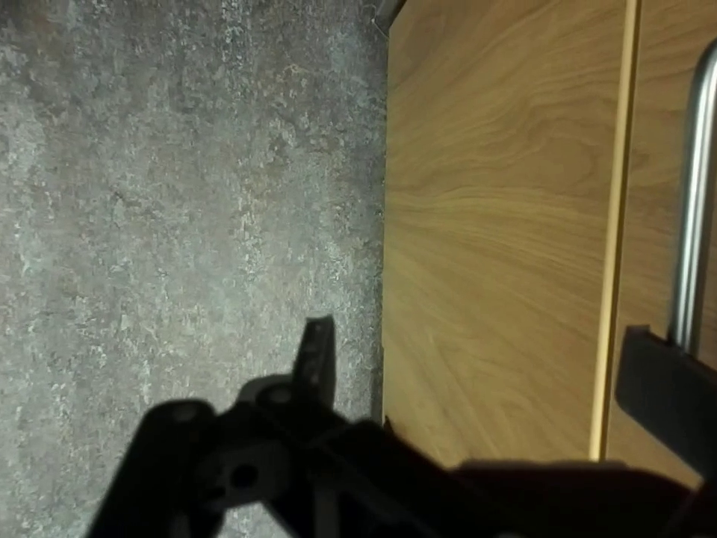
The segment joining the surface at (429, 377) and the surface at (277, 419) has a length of 445 mm.
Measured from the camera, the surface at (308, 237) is 887 mm away.
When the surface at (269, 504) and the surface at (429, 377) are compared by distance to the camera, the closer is the surface at (269, 504).
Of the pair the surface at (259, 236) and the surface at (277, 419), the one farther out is the surface at (259, 236).
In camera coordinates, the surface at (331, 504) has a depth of 97 mm.
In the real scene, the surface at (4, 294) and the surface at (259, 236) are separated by 396 mm, point to point.
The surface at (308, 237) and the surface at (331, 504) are 798 mm apart.
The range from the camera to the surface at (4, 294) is 853 mm.
